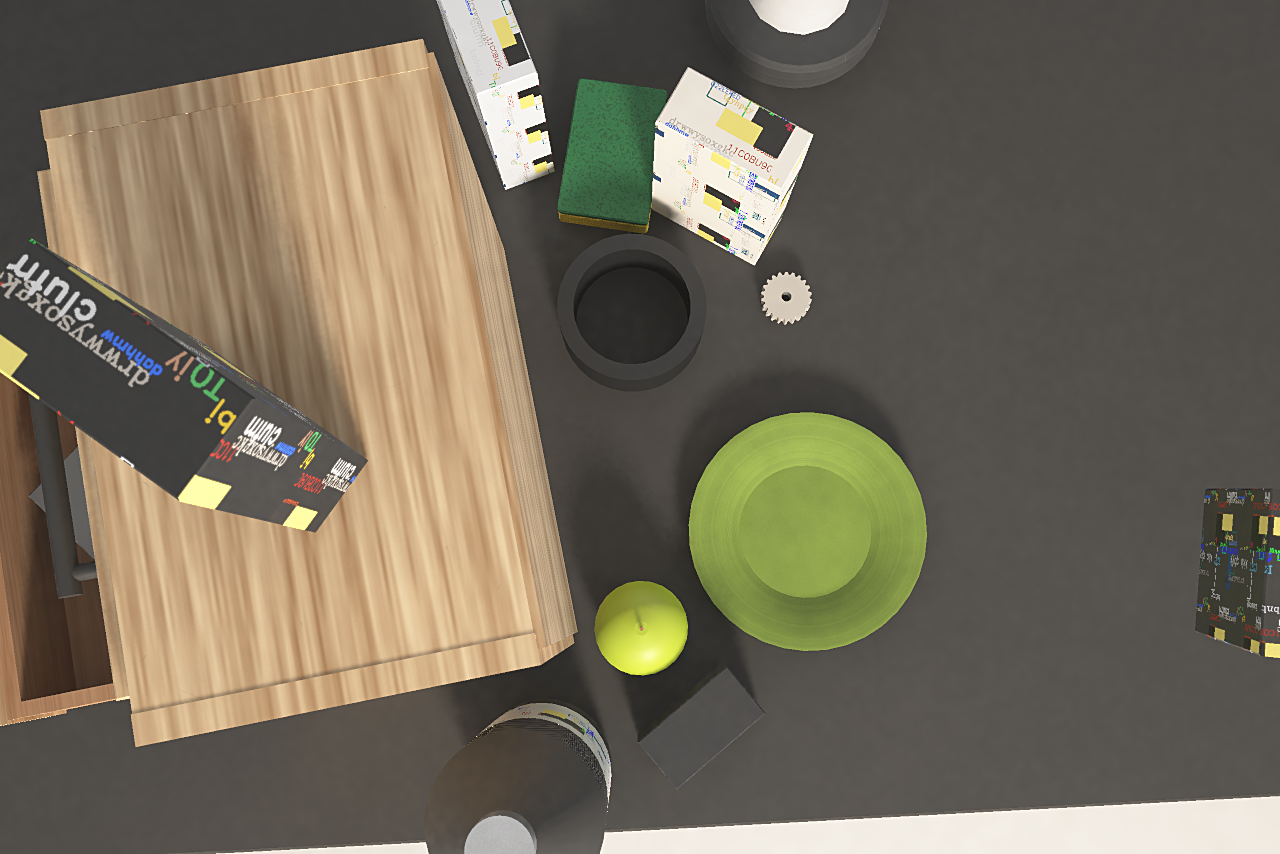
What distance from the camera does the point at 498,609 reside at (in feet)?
1.893

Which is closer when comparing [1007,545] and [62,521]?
[62,521]

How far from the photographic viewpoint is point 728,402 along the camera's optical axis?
3.051ft

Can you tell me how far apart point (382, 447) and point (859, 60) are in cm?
52.4

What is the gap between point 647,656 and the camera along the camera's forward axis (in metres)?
0.857

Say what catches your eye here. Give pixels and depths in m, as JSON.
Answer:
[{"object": "box", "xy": [164, 398], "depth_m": 0.409}]

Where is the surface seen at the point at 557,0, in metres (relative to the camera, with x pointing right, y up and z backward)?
(-0.058, 0.300, -0.966)

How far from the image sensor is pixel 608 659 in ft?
2.861

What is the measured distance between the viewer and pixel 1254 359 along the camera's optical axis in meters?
0.936

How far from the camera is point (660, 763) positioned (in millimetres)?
847

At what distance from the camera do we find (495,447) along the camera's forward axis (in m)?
0.586

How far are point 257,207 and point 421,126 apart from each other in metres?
0.080

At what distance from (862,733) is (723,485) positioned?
186 mm

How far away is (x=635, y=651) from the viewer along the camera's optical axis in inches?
33.71

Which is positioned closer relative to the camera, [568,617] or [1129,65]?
[568,617]

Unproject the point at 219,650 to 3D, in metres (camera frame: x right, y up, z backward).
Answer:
(-0.176, -0.093, -0.574)

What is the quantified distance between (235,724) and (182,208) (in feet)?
0.731

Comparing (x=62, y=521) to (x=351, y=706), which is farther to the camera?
(x=351, y=706)
